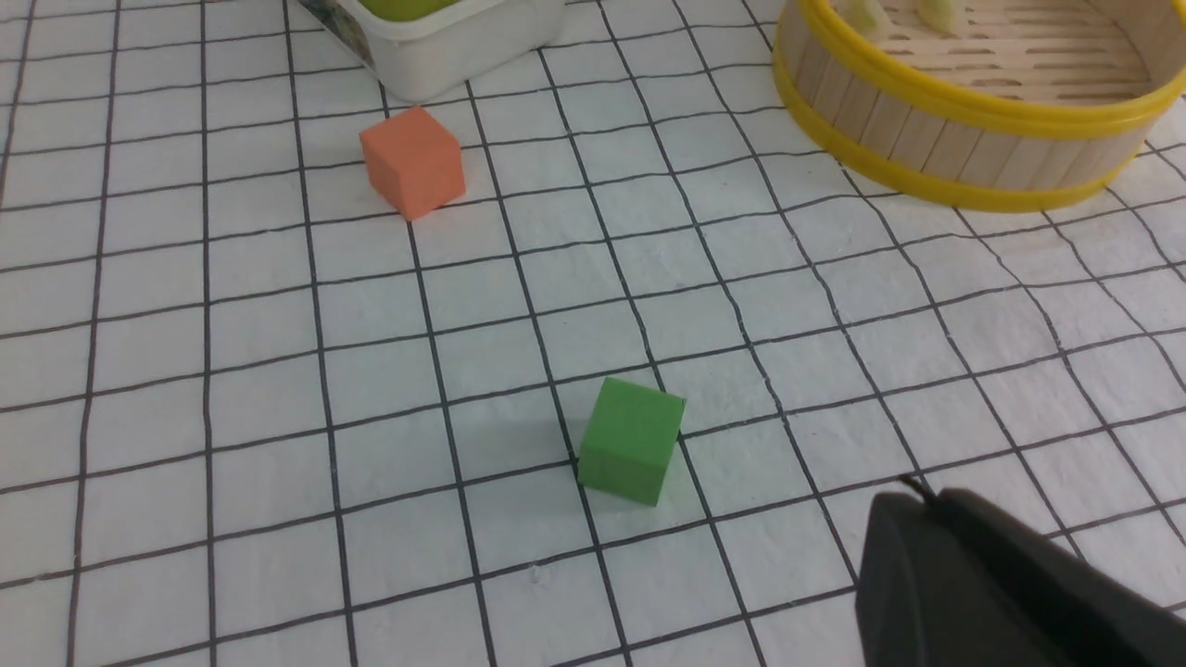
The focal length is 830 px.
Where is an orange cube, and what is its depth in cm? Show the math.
Position in the image: (410, 144)
Edge pixels: (392, 117), (437, 207)
Apparent span = √((437 - 392)² + (207 - 117)²) = 101 px
True span ≈ 5.1 cm
Distance = focal length × true span / apparent span = 830 × 5.1 / 101 = 41.9 cm
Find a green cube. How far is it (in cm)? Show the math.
Position in the image: (632, 432)
Edge pixels: (613, 493), (645, 387)
Apparent span = √((645 - 613)² + (493 - 387)²) = 111 px
True span ≈ 4.8 cm
Distance = focal length × true span / apparent span = 830 × 4.8 / 111 = 35.9 cm
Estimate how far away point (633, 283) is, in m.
0.443
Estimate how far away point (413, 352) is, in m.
0.406
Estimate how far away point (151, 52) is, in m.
0.524
